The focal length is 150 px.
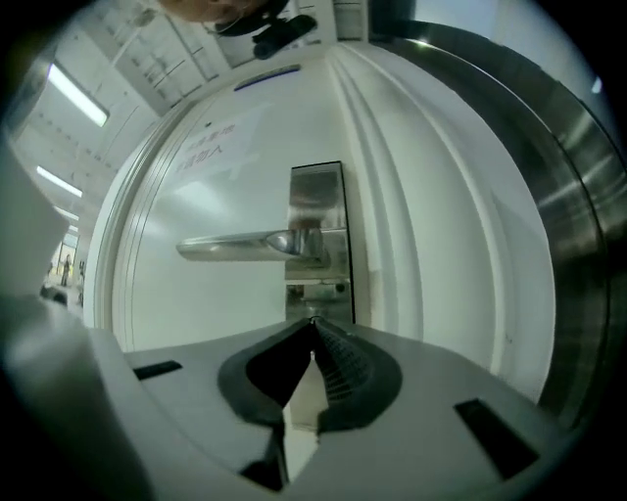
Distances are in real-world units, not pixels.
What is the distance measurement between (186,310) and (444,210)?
33.2cm

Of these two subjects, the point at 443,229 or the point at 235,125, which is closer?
the point at 443,229

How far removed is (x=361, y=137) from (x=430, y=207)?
0.118 meters

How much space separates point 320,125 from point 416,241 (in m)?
0.245

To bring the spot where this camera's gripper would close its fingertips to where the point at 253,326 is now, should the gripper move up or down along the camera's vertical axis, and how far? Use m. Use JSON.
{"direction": "down", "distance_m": 0.034}

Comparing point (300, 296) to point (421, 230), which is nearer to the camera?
point (421, 230)

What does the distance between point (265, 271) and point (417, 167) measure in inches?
7.59

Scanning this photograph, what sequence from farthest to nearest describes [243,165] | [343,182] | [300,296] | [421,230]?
[243,165] > [343,182] > [300,296] > [421,230]

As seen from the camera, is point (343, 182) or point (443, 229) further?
point (343, 182)

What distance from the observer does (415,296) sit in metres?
0.095

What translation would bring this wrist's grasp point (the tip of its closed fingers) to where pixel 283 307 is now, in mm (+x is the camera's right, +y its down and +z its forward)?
(-25, 9, 40)

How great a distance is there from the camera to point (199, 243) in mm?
104

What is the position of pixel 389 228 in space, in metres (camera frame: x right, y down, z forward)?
(0.063, -0.017, 0.116)

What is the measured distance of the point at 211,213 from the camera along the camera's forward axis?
0.205 metres

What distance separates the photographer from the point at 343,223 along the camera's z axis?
148 mm

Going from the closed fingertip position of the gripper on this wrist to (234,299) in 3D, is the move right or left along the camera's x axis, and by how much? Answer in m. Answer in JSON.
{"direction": "left", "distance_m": 0.089}

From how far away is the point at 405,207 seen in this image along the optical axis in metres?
0.114

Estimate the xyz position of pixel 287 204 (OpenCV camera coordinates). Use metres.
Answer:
(-0.033, -0.054, 0.179)

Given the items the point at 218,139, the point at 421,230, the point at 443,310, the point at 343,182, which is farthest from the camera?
the point at 218,139

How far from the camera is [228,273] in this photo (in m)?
0.171

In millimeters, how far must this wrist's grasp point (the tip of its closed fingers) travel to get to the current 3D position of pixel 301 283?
39

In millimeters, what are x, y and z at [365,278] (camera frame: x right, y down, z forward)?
(50, 29, 135)

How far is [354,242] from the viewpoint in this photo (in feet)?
0.489

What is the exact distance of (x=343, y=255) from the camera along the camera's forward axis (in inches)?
5.44

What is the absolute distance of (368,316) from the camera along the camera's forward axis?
0.410ft

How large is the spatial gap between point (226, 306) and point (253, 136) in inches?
12.12

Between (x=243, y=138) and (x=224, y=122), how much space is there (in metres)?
0.163
